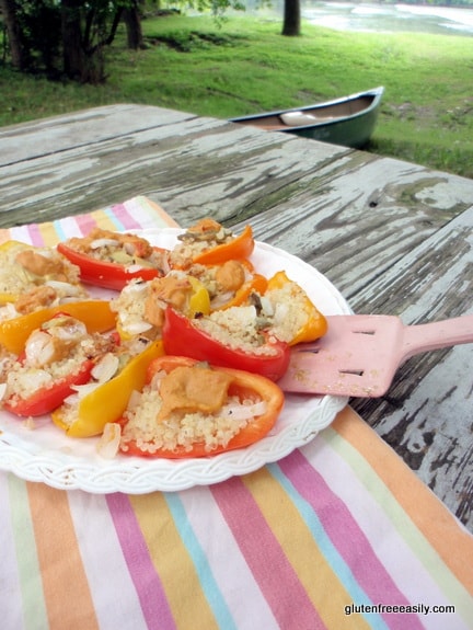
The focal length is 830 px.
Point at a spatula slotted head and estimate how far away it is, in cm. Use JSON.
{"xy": [347, 358], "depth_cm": 48.9}
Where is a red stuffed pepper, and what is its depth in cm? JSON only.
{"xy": [198, 411], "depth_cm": 44.4}
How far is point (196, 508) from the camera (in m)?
0.43
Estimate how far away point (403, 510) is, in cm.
42.9
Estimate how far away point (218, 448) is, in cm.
43.1
